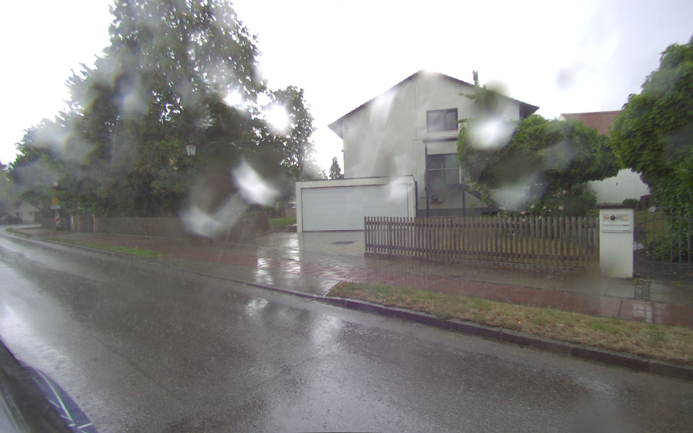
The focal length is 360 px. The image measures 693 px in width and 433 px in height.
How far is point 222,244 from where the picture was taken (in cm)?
1516

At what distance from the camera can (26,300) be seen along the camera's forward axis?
6514 mm

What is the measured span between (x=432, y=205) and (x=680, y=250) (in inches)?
617

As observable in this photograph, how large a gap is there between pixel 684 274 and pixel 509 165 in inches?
212

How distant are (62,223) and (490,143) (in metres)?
36.1

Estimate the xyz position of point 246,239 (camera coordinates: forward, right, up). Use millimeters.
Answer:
(14103, -3705, -910)

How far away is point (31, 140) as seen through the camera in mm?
39825

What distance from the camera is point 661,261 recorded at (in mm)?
7410

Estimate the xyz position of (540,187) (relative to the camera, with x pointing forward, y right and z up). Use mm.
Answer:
(13322, 7383, 1016)

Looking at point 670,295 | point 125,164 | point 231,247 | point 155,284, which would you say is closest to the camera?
point 670,295

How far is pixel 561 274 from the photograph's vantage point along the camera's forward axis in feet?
23.4

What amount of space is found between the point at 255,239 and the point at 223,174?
462 inches

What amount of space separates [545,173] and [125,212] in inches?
933

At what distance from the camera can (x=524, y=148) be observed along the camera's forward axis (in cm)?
1058

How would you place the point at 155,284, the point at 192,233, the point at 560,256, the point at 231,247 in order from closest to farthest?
1. the point at 560,256
2. the point at 231,247
3. the point at 192,233
4. the point at 155,284

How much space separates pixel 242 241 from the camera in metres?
14.3

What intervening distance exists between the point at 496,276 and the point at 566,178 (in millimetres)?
5467

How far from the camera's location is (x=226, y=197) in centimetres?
1976

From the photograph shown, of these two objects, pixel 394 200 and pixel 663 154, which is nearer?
pixel 663 154

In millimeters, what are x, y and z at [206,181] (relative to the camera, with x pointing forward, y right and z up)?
(19316, -7224, 1747)

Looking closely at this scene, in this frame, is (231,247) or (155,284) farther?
(155,284)

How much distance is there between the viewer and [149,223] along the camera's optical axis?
20029 millimetres

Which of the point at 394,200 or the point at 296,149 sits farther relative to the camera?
the point at 296,149
